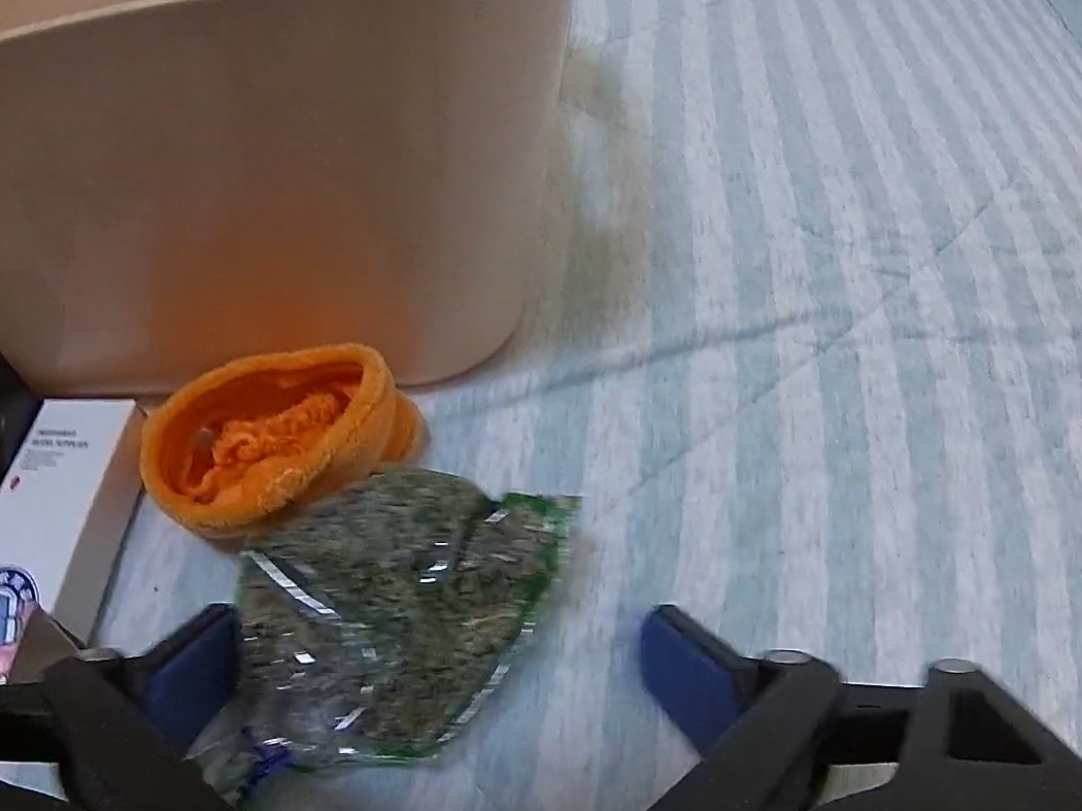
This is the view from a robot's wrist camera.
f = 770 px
Does the green foil packet measure over 10 centimetres across?
a. No b. Yes
a
Given that the white carton located at (70,511) won't move, must the green foil packet go left or right to reach it?
a. right b. left
b
